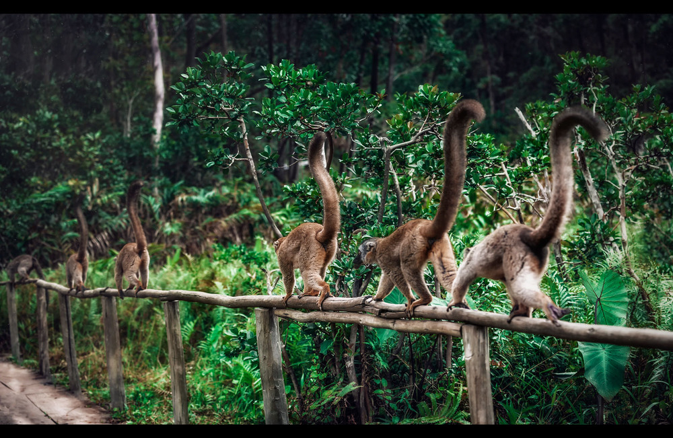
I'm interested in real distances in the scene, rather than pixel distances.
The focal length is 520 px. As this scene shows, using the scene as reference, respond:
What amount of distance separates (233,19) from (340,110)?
13.4m

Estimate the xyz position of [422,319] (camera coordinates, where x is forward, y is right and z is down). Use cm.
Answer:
(310, 51, 60)

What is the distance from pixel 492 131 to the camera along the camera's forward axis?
1329cm

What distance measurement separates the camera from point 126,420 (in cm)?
586

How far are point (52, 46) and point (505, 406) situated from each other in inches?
677

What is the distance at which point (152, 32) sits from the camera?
14227 mm

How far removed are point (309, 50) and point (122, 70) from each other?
6459 mm

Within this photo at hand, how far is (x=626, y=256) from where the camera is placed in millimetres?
5102

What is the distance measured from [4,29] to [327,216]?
1470 cm

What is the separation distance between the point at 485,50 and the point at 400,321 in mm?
13951

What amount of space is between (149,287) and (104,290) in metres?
2.95

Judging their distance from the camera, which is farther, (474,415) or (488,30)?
(488,30)

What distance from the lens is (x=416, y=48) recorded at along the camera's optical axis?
17.4 metres

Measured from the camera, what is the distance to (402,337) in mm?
4621

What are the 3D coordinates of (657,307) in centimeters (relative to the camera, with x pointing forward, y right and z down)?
(462, 284, 78)

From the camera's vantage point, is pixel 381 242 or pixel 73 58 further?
pixel 73 58

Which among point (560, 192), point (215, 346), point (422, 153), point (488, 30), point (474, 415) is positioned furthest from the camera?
point (488, 30)

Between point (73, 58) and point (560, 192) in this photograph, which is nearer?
point (560, 192)

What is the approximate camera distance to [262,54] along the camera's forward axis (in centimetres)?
1439

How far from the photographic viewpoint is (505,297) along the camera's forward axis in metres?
5.17

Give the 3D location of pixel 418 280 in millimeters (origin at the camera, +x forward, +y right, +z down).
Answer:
(3000, 470, 356)

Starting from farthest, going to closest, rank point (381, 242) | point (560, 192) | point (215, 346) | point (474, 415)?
1. point (215, 346)
2. point (381, 242)
3. point (474, 415)
4. point (560, 192)

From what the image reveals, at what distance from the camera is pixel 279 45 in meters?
14.0
